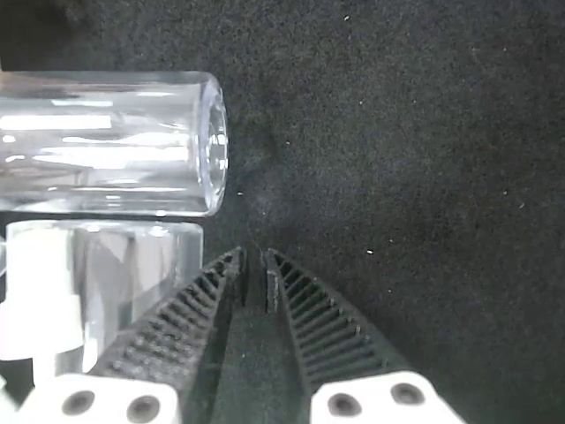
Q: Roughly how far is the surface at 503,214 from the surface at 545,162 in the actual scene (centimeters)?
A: 2.3 cm
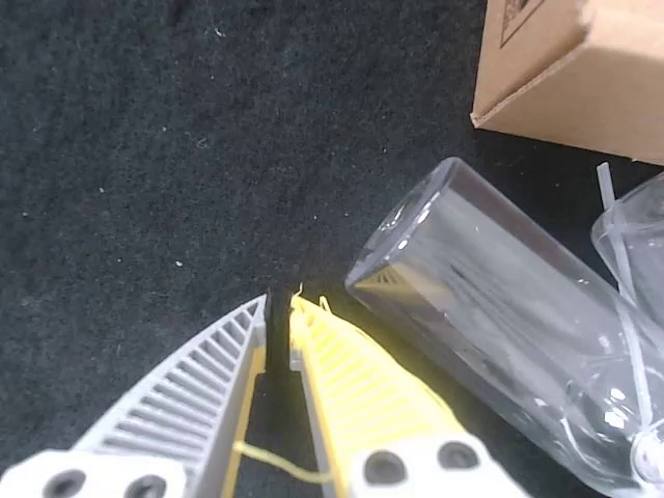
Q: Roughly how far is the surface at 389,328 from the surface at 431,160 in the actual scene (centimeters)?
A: 5.1 cm
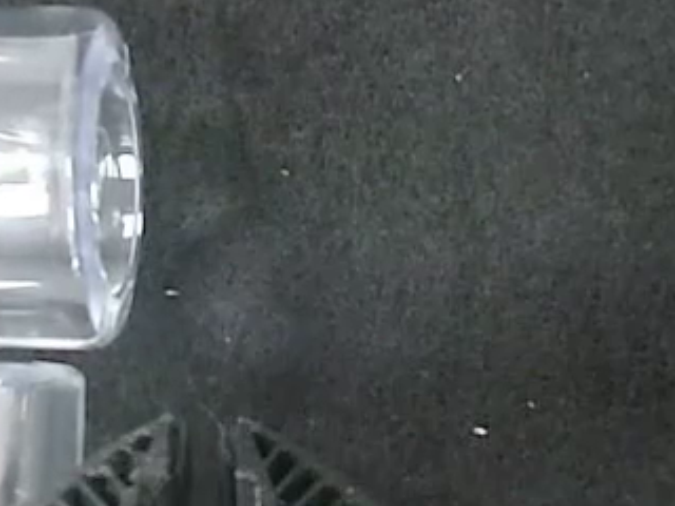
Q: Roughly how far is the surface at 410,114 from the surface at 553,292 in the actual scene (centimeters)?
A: 3.5 cm
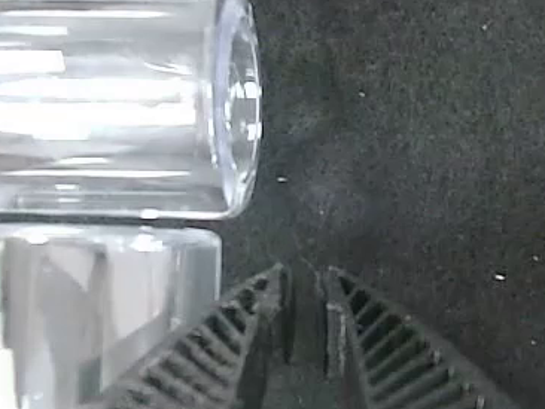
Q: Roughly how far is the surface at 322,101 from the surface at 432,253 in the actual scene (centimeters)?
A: 4.2 cm
